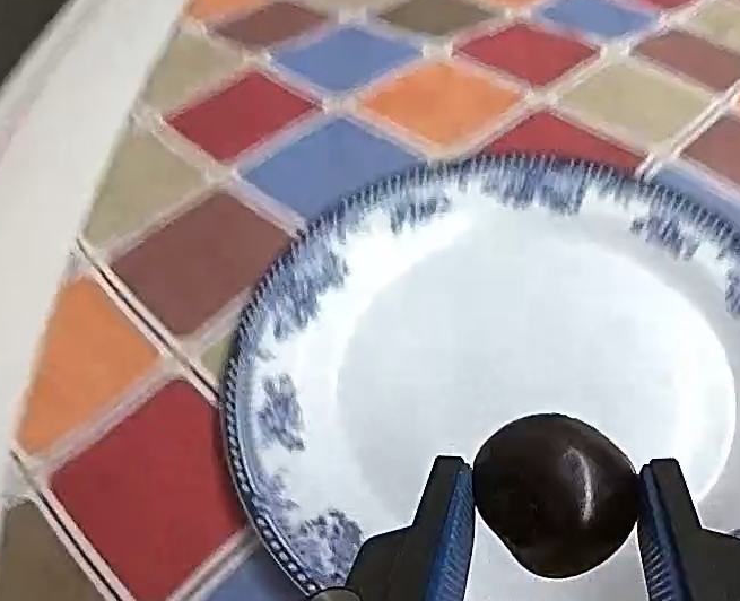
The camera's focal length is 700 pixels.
(1) Would you say the spot at pixel (x=218, y=506) lies more than 51 centimetres from where the camera is?
Solution: No.
(2) At what distance from the camera does the spot at pixel (x=337, y=36) appear? Use centimeters.
Solution: The camera is 41.2 centimetres from the spot at pixel (x=337, y=36).
(3) Measure the straight-line distance from the spot at pixel (x=337, y=36) to the spot at pixel (x=218, y=506). Use centimeters.
Solution: Close to 29.9 centimetres.
(4) For this image, determine the depth of the spot at pixel (x=41, y=488). Use centimeters.
Solution: The depth is 22.8 centimetres.
(5) What's the length of the vector from the spot at pixel (x=371, y=565) to the spot at pixel (x=32, y=462)? Use centimeters.
Solution: roughly 19.7 centimetres
(6) Looking at this photo, what's the depth of the spot at pixel (x=436, y=515)? Use centimeters.
Solution: About 9.8 centimetres from the camera.
(7) Distance from camera to the spot at pixel (x=590, y=183): does it exceed 53 centimetres?
Solution: No.
